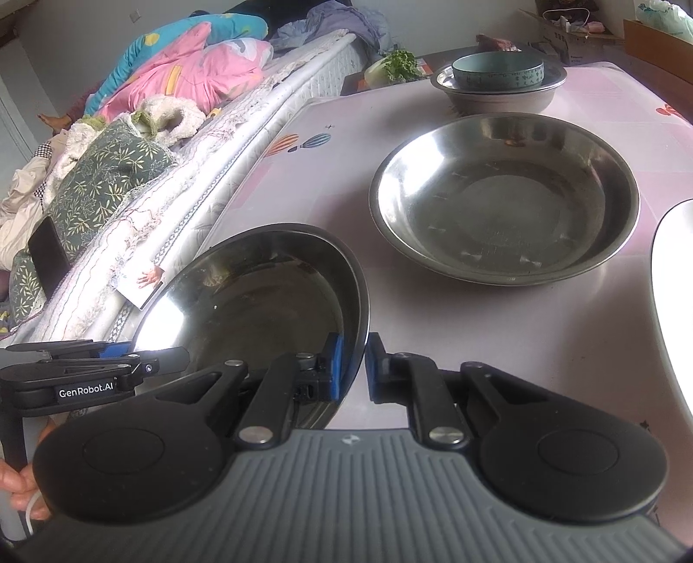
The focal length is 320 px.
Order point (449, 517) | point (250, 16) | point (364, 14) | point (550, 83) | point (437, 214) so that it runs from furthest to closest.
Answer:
1. point (364, 14)
2. point (250, 16)
3. point (550, 83)
4. point (437, 214)
5. point (449, 517)

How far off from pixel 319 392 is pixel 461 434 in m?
0.05

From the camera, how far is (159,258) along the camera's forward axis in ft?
1.35

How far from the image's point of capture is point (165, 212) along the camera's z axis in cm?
39.7

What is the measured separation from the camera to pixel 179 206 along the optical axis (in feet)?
1.41

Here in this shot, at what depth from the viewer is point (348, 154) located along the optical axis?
14.41 inches

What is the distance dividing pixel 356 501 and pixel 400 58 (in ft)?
2.24

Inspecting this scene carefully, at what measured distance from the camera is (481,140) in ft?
0.86

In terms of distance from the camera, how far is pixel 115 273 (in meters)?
0.32

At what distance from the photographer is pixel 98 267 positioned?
0.969 ft

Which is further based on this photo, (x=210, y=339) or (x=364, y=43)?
(x=364, y=43)

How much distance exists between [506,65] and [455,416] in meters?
0.42

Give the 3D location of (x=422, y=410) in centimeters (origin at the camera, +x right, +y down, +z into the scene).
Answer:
(1.6, 3.2, 6.6)

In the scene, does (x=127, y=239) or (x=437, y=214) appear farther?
(x=127, y=239)

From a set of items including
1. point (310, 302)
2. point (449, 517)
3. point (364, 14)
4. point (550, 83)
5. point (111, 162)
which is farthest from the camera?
point (364, 14)

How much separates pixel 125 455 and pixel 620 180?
0.891ft

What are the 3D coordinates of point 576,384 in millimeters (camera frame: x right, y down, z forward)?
(115, 61, 128)

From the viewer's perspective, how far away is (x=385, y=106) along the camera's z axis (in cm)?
43.7

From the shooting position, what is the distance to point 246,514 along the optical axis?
3.6cm

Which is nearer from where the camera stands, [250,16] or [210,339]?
[210,339]

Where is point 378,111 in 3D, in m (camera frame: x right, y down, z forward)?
(0.040, -0.221, 0.432)

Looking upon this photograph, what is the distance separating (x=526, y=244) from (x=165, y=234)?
1.430 ft

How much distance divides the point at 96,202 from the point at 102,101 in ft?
2.48
